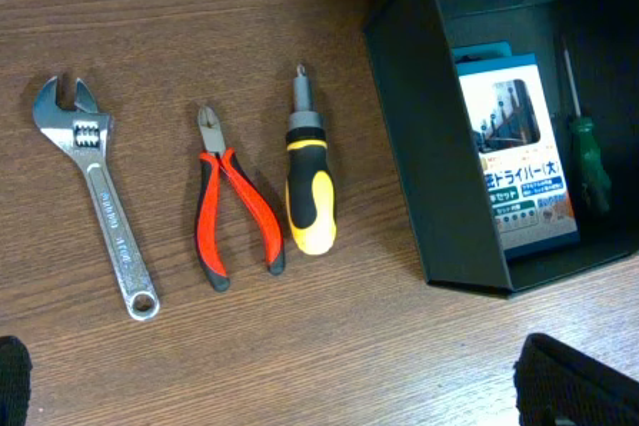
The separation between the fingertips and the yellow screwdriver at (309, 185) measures 0.182 metres.
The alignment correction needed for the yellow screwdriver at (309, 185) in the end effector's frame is 0.015 metres right and 0.040 metres down.
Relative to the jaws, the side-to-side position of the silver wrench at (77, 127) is 0.118 metres left.
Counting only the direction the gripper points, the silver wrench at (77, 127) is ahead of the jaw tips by 0.185 metres.
